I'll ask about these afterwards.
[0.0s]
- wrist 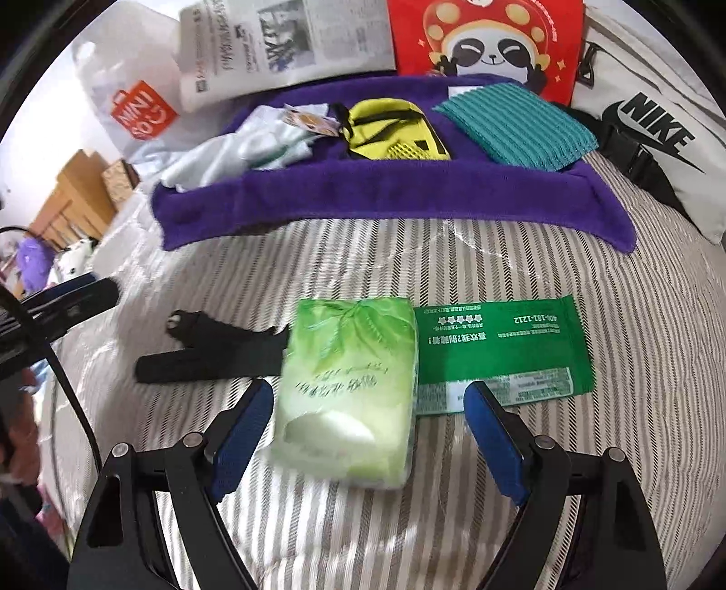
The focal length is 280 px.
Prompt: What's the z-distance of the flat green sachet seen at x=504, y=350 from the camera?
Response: The camera is 0.121 m from the flat green sachet seen at x=504, y=350.

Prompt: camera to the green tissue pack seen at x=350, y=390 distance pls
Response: It's 0.094 m away.

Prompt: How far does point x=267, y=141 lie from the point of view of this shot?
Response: Somewhere near 0.188 m.

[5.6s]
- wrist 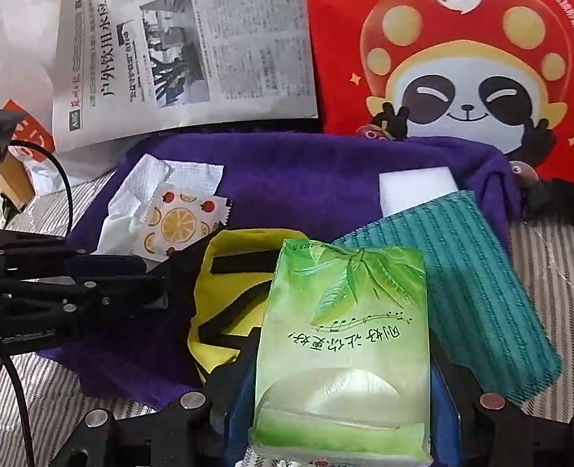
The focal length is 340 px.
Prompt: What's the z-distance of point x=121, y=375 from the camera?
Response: 0.162 m from the camera.

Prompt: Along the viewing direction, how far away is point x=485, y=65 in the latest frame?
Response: It's 0.170 m away.

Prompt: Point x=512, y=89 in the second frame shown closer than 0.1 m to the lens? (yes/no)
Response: No.

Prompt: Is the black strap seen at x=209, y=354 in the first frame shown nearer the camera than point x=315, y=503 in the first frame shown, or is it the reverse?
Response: Point x=315, y=503 in the first frame shown, by the look of it.

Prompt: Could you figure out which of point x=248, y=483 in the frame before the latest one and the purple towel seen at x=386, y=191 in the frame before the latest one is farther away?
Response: The purple towel seen at x=386, y=191 in the frame before the latest one is the farther one.

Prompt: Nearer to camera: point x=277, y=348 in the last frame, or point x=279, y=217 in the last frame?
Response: Point x=277, y=348 in the last frame, I think.

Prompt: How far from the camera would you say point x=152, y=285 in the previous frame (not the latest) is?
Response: Depth: 0.186 m.

